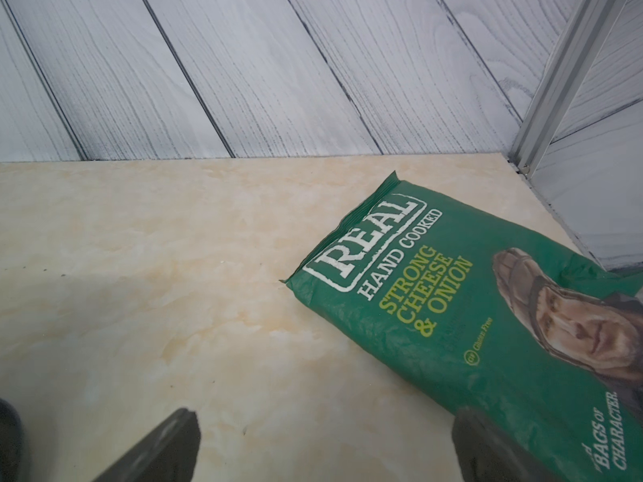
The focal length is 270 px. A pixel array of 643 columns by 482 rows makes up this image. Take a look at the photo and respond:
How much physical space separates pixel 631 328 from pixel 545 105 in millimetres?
302

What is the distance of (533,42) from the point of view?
323mm

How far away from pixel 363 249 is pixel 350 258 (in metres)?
0.015

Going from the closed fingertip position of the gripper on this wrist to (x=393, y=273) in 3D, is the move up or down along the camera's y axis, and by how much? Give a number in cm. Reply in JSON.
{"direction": "up", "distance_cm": 3.1}

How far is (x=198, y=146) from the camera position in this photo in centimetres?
41.5

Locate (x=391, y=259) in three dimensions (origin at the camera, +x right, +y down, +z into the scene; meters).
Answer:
(0.055, 0.014, 0.210)

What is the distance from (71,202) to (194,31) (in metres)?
0.242

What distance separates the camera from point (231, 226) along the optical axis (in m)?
0.289

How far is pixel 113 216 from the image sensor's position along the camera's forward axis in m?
0.308

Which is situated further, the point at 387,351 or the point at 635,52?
the point at 635,52

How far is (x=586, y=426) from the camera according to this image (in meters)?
0.138

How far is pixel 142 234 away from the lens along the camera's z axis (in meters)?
0.285

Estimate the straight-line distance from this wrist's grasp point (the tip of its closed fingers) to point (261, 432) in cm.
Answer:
9.3

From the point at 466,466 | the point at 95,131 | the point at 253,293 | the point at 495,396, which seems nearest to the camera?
the point at 466,466

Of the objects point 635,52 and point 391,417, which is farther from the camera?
point 635,52

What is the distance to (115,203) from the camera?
12.84 inches

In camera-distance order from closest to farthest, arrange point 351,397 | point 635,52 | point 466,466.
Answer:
point 466,466, point 351,397, point 635,52

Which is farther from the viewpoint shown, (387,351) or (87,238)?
(87,238)

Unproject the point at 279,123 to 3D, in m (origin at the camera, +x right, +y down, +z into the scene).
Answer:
(-0.059, -0.153, 0.388)

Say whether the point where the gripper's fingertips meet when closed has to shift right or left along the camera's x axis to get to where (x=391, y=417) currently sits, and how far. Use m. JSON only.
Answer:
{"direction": "right", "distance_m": 0.041}

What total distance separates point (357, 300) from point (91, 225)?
30.3cm

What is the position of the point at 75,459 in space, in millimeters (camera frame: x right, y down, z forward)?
(-141, 117, 154)

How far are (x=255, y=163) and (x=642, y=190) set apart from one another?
1.441 ft

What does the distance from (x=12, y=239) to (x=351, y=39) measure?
42.5 cm

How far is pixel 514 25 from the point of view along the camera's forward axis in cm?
31.5

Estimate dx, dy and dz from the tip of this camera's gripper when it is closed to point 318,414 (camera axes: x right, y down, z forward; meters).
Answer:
(-0.004, 0.047, 0.071)

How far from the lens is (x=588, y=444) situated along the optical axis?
0.132m
